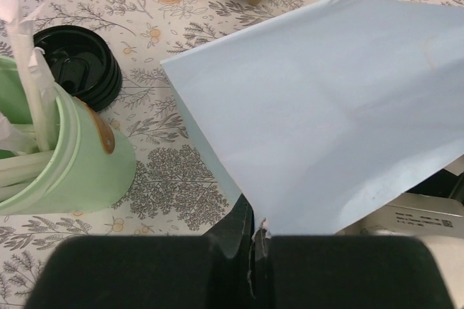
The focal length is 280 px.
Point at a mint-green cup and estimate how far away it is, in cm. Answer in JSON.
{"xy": [84, 179], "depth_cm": 21.8}
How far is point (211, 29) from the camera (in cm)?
37.1
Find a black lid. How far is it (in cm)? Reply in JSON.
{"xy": [82, 64], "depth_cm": 30.5}
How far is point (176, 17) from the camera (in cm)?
36.7
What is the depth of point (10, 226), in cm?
29.8
